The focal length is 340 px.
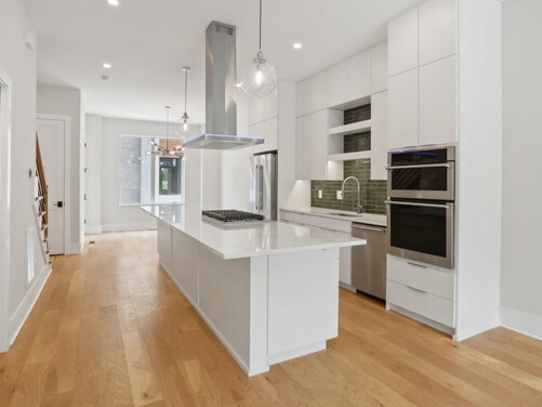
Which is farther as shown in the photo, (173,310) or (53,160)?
(53,160)

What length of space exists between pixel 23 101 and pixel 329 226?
327cm

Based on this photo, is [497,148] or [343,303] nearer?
[497,148]

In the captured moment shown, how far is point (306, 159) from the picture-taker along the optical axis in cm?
497

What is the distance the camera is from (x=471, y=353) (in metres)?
2.47

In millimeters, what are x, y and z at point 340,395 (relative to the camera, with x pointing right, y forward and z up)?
(409, 2008, -1119)

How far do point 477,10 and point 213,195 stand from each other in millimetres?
7287

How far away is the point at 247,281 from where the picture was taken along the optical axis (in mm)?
2248

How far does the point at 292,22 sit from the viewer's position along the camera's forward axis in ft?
11.1

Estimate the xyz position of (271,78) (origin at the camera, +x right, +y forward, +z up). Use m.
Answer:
(0.01, 2.56, 0.93)

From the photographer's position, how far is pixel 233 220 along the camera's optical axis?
319 cm

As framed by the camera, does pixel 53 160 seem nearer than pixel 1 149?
No

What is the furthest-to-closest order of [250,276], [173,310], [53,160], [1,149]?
[53,160]
[173,310]
[1,149]
[250,276]

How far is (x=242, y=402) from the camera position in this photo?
77.9 inches

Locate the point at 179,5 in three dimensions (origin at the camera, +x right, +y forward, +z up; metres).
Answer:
(-0.83, 3.15, 1.79)

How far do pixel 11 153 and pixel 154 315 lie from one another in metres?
1.80

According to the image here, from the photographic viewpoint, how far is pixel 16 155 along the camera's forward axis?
10.2 ft

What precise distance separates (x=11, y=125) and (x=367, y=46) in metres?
3.49

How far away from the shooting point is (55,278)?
4634 millimetres

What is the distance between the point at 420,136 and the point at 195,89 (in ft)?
13.7

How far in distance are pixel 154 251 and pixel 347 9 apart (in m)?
5.04

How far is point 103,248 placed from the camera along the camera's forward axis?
6629 mm

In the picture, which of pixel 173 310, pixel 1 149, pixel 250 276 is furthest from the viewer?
pixel 173 310
